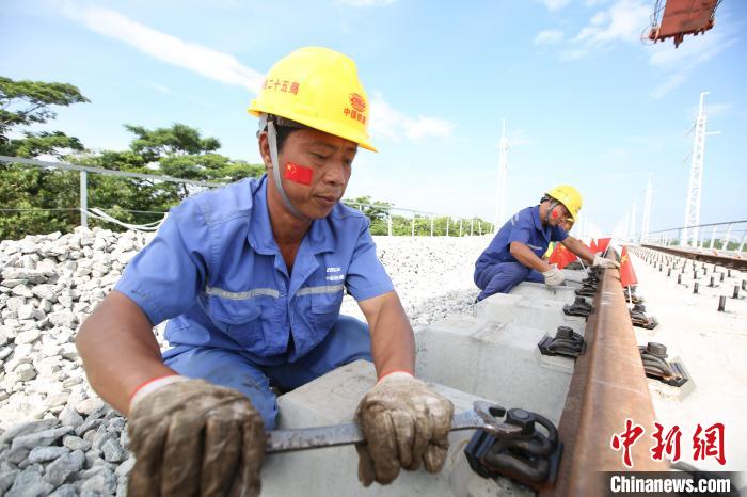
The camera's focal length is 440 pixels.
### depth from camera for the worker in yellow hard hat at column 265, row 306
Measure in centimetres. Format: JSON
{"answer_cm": 86.2}

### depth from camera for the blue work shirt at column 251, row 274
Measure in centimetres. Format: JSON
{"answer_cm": 84.1}

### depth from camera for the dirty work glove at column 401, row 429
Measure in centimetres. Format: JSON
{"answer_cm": 52.4}

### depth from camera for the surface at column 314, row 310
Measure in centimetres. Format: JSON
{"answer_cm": 90.2}

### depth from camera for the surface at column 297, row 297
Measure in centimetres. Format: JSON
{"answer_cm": 88.8}

